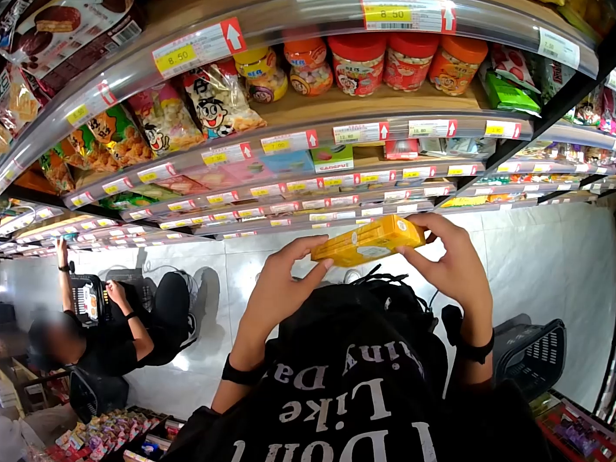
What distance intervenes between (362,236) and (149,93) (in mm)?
423

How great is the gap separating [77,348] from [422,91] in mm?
1519

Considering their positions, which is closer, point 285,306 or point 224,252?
point 285,306

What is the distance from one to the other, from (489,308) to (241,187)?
2.004 ft

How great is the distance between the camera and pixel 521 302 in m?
1.21

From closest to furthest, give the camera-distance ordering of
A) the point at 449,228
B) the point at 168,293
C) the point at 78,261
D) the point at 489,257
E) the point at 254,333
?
1. the point at 449,228
2. the point at 254,333
3. the point at 168,293
4. the point at 489,257
5. the point at 78,261

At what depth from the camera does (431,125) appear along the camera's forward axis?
15.80 inches

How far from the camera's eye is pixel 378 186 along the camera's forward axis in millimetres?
828

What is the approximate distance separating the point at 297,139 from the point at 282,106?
2.63 inches

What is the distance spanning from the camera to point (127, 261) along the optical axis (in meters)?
1.66

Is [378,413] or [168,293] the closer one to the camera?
[378,413]

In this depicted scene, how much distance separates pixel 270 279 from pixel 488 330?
1.041 feet

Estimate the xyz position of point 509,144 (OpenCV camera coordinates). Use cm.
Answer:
(54.1, -23.0, 52.9)

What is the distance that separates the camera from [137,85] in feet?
0.70

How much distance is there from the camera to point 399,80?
0.37m

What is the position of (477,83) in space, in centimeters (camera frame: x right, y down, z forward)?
(33.7, -28.5, 37.9)

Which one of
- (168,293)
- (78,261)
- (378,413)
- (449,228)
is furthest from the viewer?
(78,261)

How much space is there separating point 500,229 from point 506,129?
127.2cm

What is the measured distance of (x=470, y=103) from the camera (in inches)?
14.99

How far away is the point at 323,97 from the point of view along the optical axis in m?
0.41

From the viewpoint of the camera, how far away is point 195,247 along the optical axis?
5.422ft

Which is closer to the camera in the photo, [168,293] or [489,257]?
[168,293]

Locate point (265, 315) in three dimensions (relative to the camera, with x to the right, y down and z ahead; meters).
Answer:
(-0.054, 0.110, 0.333)
